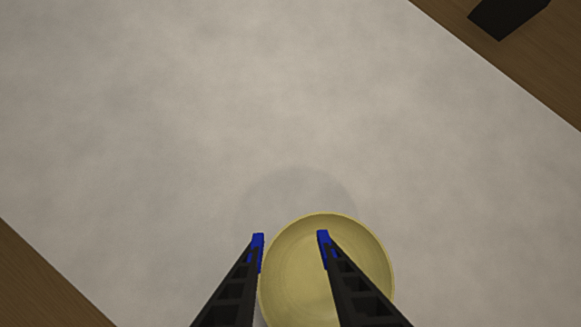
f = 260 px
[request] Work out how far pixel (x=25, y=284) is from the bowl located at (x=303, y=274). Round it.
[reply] I'd say 135 cm.
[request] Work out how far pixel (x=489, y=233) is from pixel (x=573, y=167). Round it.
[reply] I'd say 17 cm.
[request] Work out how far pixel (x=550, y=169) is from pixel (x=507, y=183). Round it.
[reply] I'd say 7 cm.
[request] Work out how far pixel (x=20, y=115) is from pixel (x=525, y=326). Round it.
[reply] I'd say 65 cm.
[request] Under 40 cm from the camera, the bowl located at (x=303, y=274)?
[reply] yes
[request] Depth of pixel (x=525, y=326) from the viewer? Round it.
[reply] Maybe 31 cm.
